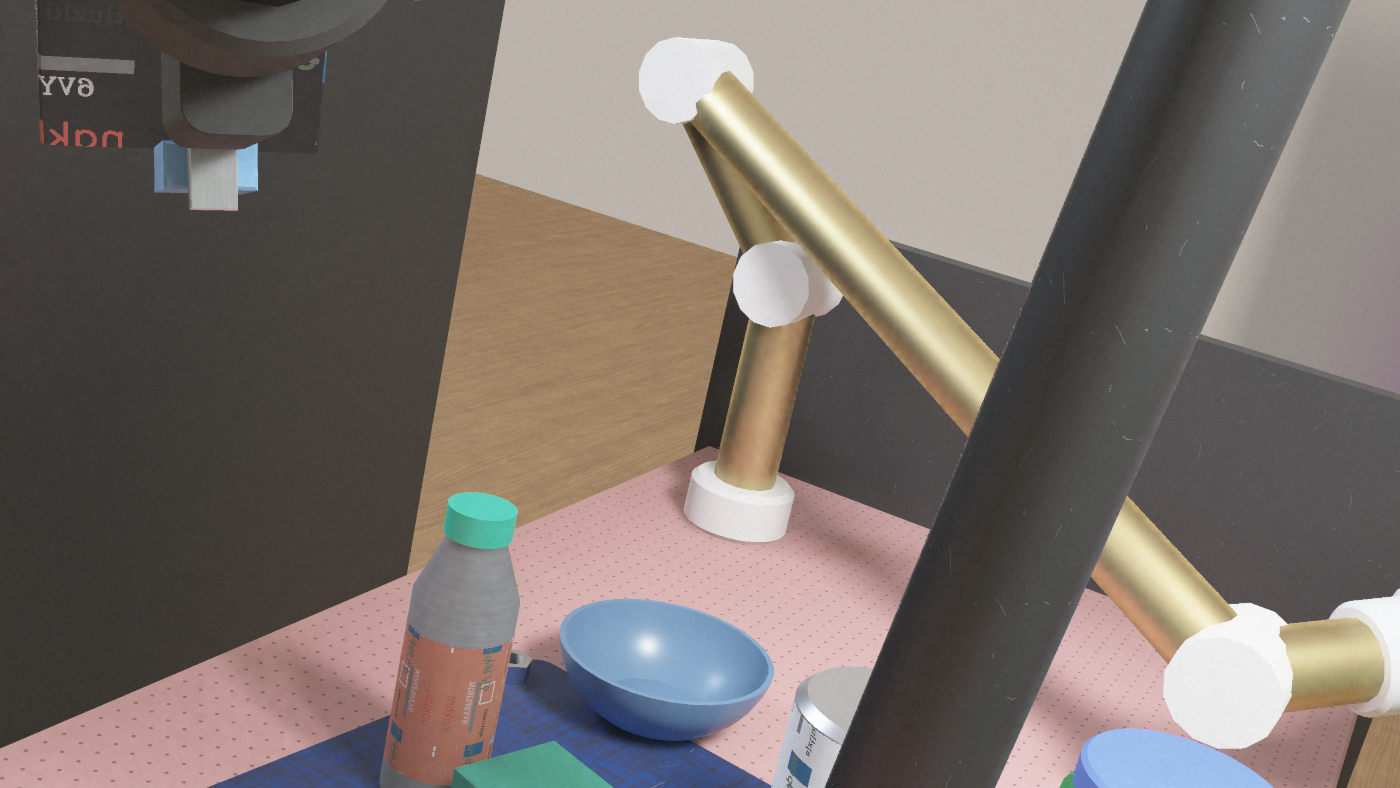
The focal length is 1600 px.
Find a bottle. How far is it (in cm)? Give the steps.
Location: (455, 648)
Edges: (404, 635), (510, 654)
Apparent size = sqrt((510 - 404)^2 + (654 - 635)^2) = 108 px
True size ≈ 4.6 cm
Distance from the camera = focal length * true size / apparent size = 1600 * 4.6 / 108 = 68.1 cm
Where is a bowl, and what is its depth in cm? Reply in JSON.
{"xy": [663, 667], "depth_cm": 86.2}
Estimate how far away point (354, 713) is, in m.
0.769
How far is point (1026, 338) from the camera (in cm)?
43.6
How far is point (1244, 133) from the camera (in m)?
0.401
